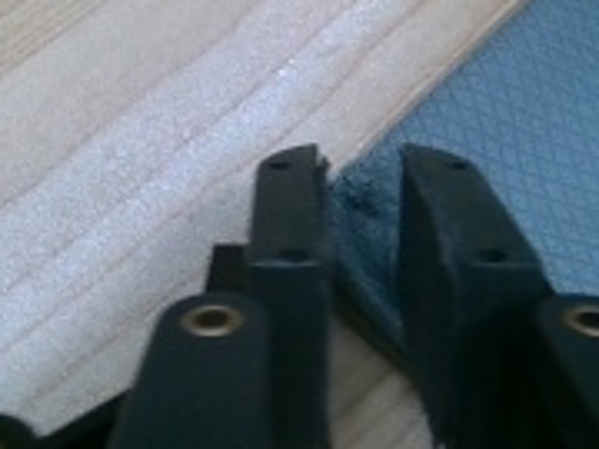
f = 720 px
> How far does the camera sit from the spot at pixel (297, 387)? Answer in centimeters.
Its depth is about 7.6 centimeters.
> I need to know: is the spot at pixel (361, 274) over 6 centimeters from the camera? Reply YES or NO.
YES
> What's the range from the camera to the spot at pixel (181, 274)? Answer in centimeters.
Approximately 11.1 centimeters.
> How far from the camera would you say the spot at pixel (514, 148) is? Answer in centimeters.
Roughly 10.3 centimeters.
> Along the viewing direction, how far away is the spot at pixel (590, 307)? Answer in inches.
It's about 2.8 inches away.
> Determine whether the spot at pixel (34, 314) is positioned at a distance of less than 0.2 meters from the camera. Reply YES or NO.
YES
